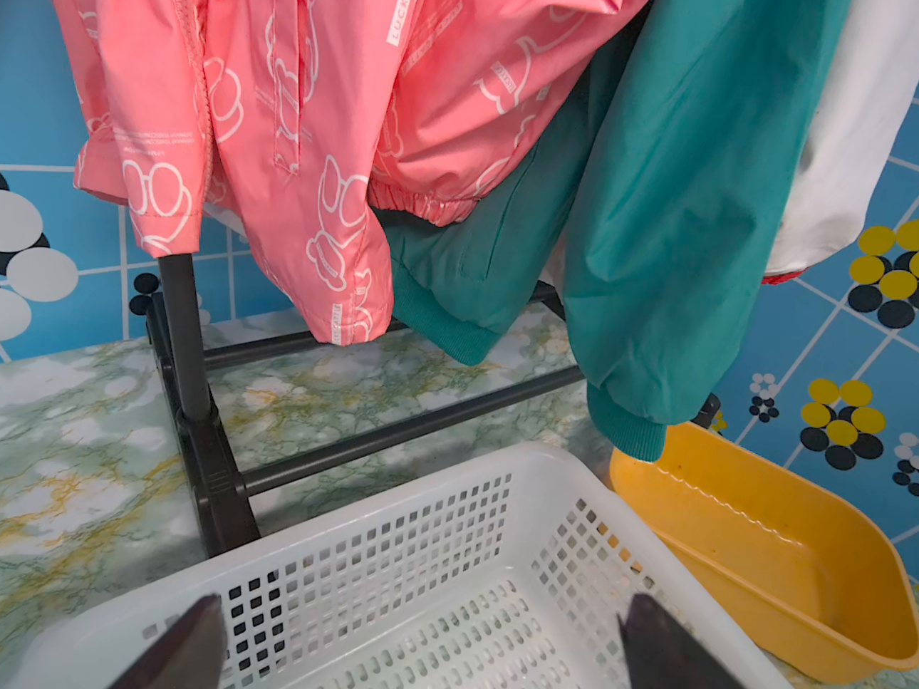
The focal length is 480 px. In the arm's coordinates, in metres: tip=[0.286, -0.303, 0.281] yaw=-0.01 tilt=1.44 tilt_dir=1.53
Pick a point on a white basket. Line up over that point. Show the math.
White basket: at (376, 526)
Spot straight below the gripper: below the picture
Offset right in the picture: about 0.009 m
Offset up in the picture: about 0.143 m
Picture right, in the arm's axes = (cos(yaw), sin(yaw)) = (cos(-0.01), sin(-0.01)) = (1.000, -0.010)
Picture up, in the arm's axes = (-sin(yaw), cos(yaw)) = (0.010, 1.000)
Move = offset right * picture right + offset up * picture up = 0.009 * (1.000, -0.010) + 0.143 * (0.010, 1.000) = (0.010, 0.143) m
Target = tip + move = (0.286, -0.303) + (0.010, 0.143) = (0.296, -0.160) m
Distance to move = sqrt(0.010^2 + 0.143^2) = 0.143 m
Lined up before the move (within 0.02 m)? 0.143 >= 0.02, so no
